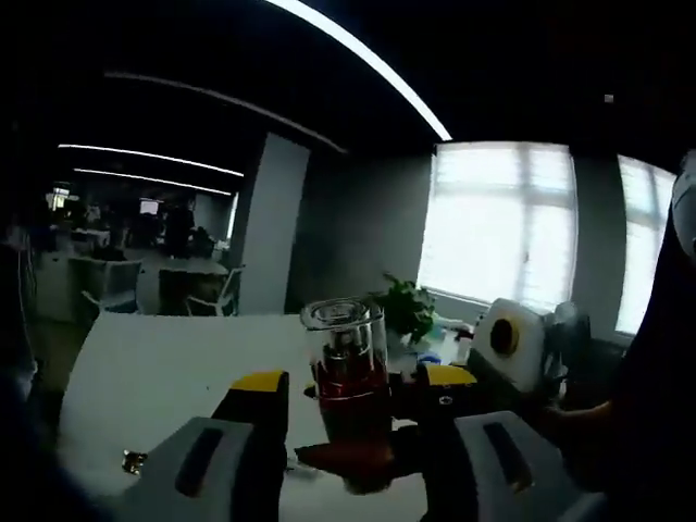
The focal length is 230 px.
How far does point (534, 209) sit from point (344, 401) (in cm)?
254.9

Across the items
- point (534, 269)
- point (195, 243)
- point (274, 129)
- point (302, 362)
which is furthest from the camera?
point (195, 243)

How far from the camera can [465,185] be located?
7.571 ft

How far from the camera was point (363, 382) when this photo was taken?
0.10m

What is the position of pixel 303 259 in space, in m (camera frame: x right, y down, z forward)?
(-0.863, -0.020, 4.048)

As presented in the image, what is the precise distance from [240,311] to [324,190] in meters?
2.42

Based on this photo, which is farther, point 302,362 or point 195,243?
point 195,243

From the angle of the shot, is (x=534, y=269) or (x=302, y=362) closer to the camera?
(x=302, y=362)

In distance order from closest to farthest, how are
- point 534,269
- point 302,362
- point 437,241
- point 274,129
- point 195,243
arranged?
point 302,362 → point 534,269 → point 437,241 → point 274,129 → point 195,243

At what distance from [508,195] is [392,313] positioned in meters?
1.97

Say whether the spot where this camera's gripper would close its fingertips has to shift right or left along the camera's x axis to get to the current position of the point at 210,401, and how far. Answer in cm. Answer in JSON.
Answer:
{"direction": "left", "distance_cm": 37.1}

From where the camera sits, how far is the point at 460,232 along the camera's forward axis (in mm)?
2342

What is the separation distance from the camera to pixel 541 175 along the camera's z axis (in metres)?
1.67

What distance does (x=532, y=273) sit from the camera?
1752 millimetres

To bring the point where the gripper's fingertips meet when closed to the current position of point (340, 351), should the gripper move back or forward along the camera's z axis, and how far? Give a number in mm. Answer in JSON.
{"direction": "back", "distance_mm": 26}

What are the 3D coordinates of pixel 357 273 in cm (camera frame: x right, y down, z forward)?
(6.8, 18.2, 322.9)

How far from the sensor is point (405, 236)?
2.79m

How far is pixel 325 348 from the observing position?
3.93 inches

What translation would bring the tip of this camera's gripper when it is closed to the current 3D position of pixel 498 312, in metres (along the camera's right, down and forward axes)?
(0.105, -0.014, 0.010)

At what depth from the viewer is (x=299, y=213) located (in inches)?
168.24

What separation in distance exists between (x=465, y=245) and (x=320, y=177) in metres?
2.85

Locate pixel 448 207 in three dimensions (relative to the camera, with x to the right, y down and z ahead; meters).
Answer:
(1.115, -0.618, 2.457)

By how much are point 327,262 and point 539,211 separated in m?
3.03

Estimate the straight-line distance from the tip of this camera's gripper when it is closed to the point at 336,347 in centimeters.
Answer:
2.9

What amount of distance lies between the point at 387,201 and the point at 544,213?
1.99 metres

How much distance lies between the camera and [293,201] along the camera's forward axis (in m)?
3.16

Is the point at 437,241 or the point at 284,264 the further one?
the point at 284,264
